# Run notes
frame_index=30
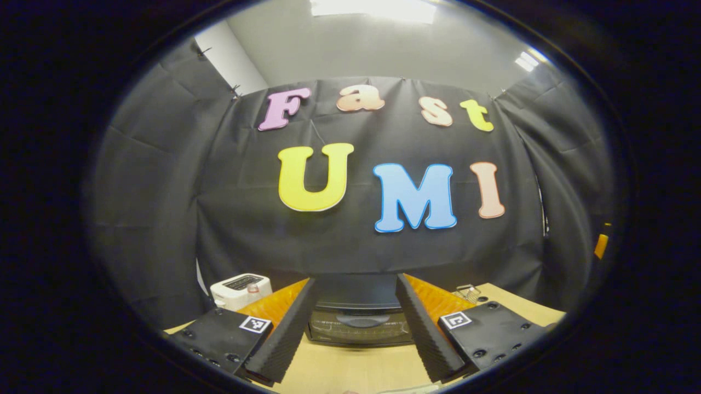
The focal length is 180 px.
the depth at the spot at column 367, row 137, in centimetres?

Approx. 78.7 cm

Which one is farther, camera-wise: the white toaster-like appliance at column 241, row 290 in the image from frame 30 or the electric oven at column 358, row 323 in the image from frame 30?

The white toaster-like appliance

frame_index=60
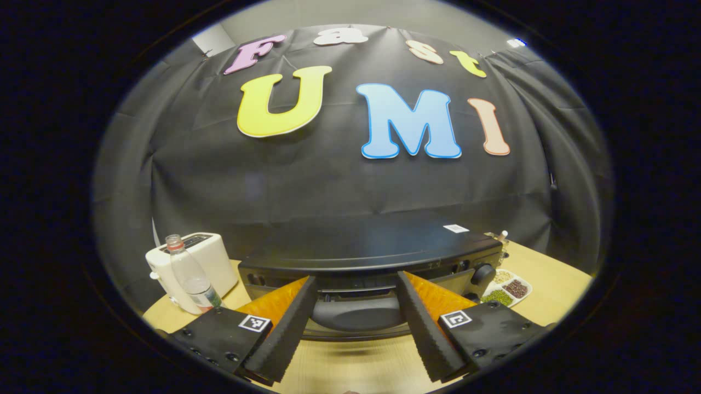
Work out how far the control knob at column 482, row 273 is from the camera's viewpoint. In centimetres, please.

Approx. 16.0 cm

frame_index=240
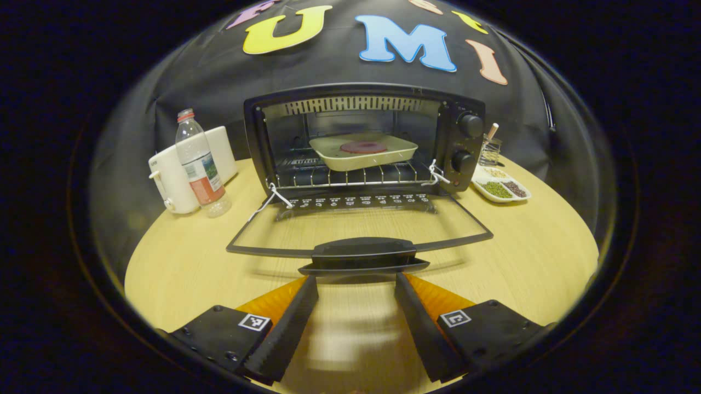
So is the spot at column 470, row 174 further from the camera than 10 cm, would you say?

Yes

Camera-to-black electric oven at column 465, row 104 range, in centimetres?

Approx. 17.1 cm

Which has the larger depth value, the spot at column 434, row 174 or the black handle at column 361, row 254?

The spot at column 434, row 174

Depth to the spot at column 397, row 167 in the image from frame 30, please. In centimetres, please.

Approx. 73.2 cm

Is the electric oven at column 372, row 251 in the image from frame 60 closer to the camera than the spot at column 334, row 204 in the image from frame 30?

Yes

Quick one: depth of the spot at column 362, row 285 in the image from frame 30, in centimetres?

Approx. 46.1 cm

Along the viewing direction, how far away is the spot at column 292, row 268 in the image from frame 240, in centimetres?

Approx. 18.3 cm

